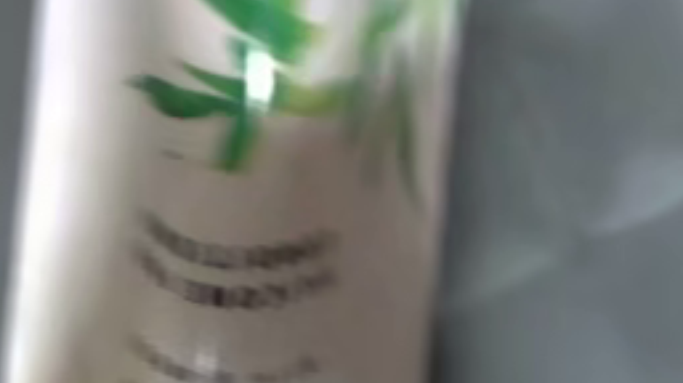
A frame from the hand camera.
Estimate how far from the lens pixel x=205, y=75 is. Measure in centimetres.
~7.3 cm.
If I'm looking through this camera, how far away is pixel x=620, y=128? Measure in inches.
~4.8 in.
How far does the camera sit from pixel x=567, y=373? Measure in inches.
~5.1 in.
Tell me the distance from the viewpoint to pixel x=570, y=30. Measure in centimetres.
~11.8 cm.
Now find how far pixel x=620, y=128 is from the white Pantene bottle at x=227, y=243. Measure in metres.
~0.065 m.
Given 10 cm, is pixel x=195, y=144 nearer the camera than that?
Yes.
